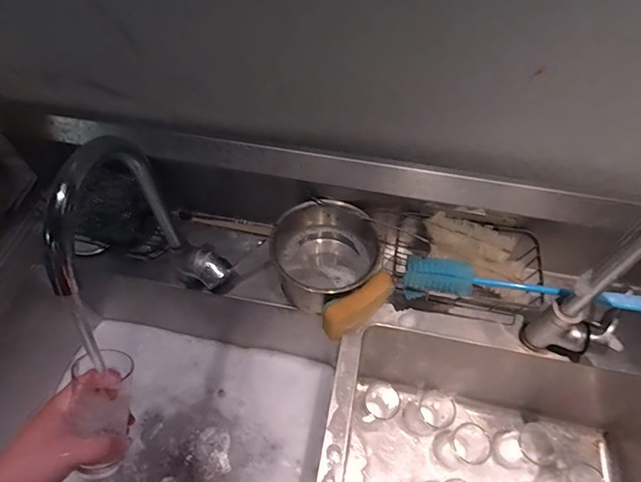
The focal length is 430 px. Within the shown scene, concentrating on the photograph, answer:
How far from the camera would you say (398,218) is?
650mm

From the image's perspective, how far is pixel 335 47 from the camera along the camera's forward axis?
725 millimetres

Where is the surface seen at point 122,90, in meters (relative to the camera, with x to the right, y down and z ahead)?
(-0.397, -0.301, 0.854)

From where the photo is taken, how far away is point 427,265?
0.585 metres

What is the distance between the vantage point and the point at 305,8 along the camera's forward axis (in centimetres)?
65.1

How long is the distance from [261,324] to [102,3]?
57.8 centimetres

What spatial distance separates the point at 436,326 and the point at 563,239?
0.767 feet

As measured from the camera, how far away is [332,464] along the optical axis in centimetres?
53.0

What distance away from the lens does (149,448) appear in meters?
0.778

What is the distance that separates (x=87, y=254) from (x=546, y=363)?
2.703ft

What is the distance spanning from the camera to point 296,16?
0.652 metres

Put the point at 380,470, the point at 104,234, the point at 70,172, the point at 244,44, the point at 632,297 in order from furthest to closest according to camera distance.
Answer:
the point at 380,470
the point at 104,234
the point at 244,44
the point at 632,297
the point at 70,172

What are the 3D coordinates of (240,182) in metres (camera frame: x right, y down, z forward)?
(-0.146, -0.107, 0.777)

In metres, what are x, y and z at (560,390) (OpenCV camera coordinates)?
(0.449, 0.279, 0.795)

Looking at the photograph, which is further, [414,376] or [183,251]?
[414,376]

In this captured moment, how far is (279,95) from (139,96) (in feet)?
1.244

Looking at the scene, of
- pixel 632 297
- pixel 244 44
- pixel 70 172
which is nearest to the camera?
pixel 70 172

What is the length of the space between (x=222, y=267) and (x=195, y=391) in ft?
1.121

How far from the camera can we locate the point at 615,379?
74.1 centimetres

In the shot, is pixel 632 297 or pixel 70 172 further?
pixel 632 297

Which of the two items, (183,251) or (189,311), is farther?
(189,311)

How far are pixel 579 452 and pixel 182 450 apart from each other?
740mm

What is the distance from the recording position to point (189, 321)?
0.846m
